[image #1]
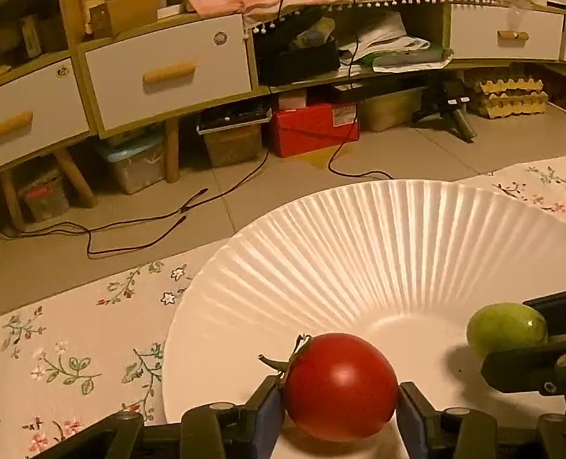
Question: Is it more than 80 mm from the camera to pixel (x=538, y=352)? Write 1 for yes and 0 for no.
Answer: 1

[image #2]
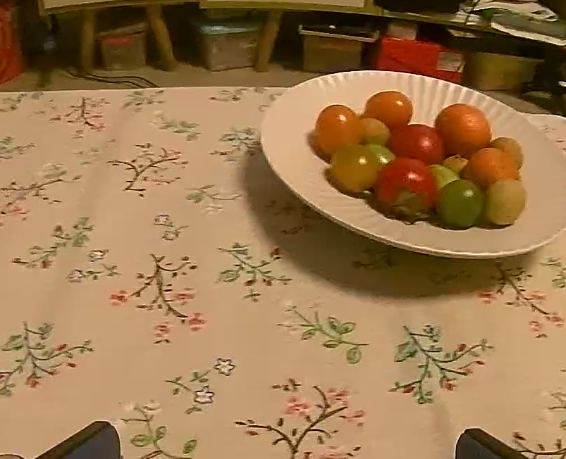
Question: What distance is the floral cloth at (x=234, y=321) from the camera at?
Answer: 263 mm

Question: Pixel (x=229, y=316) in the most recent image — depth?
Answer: 264 mm

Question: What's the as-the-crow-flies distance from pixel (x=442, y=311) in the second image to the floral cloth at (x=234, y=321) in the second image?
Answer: 110 mm

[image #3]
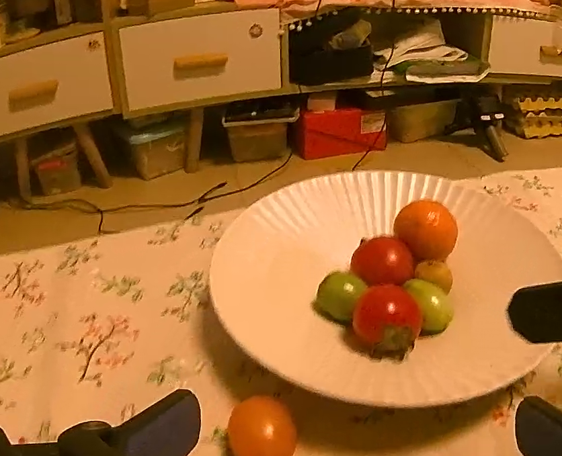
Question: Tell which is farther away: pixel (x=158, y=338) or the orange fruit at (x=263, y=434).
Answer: Pixel (x=158, y=338)

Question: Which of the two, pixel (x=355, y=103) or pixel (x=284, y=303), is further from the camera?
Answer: Pixel (x=355, y=103)

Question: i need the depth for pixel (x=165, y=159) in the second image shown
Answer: 362 mm

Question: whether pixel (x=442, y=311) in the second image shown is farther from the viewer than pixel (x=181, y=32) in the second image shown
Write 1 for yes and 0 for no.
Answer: 0

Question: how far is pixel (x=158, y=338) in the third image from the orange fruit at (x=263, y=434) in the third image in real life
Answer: 110 mm

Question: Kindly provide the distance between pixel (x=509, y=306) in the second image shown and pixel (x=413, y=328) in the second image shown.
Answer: 61 mm

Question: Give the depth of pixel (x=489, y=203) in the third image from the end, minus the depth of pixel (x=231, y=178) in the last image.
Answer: -989 mm

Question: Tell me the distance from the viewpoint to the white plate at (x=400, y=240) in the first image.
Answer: 229 mm

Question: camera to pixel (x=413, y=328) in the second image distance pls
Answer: 261 mm

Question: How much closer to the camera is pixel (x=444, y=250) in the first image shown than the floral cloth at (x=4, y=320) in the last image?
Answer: 94 mm

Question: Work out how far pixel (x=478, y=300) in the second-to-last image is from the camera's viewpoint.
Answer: 275 mm

